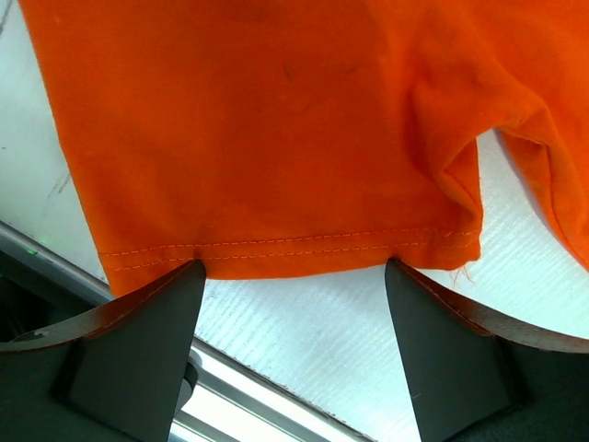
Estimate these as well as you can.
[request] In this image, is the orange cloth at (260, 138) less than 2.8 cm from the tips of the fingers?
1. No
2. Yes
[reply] 1.
